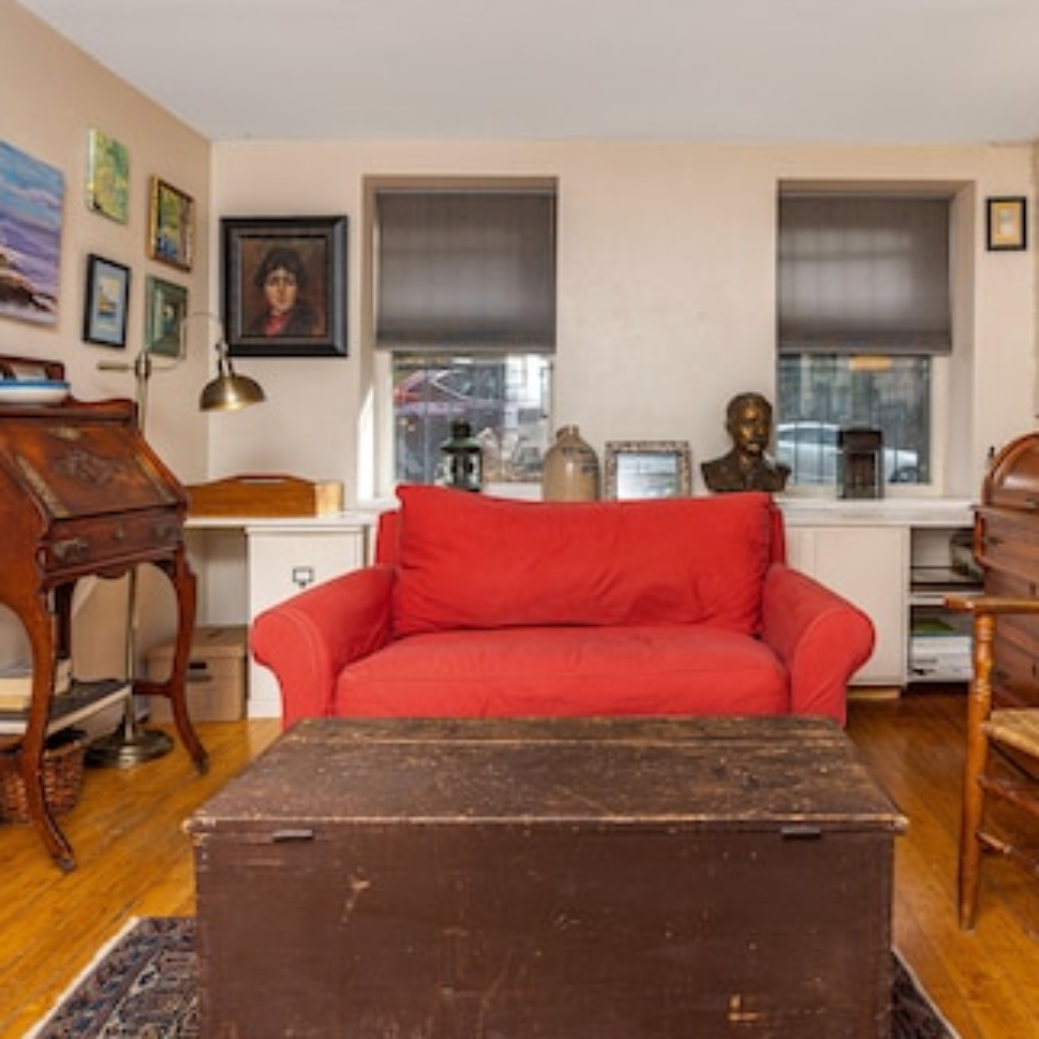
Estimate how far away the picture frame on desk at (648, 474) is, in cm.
430.5
